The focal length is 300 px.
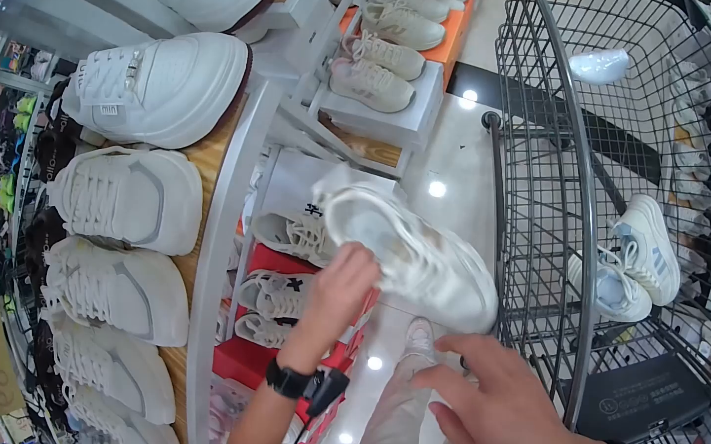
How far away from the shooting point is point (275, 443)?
0.30 meters

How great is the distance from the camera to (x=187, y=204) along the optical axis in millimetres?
214

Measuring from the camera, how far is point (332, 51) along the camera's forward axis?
2.519 feet

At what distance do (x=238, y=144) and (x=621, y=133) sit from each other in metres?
1.23

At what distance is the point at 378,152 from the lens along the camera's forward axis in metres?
0.99

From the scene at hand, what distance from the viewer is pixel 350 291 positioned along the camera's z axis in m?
0.30

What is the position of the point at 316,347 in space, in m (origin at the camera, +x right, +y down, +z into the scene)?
(-0.046, 0.138, 0.314)

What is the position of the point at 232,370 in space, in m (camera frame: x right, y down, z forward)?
(-0.305, 0.347, 0.622)

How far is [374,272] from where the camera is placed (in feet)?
1.01

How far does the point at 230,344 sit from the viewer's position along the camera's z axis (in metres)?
0.68

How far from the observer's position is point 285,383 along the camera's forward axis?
29.8cm

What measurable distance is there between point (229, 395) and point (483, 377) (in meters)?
0.60

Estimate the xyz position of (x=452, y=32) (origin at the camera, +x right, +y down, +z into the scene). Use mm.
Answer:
(255, -544, 707)

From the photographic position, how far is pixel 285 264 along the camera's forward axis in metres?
0.68

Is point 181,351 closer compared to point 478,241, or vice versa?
point 181,351

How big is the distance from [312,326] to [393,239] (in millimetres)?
142

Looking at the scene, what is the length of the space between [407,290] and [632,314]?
469 millimetres

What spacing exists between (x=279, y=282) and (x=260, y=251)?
3.64 inches

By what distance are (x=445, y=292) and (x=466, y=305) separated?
0.099 ft
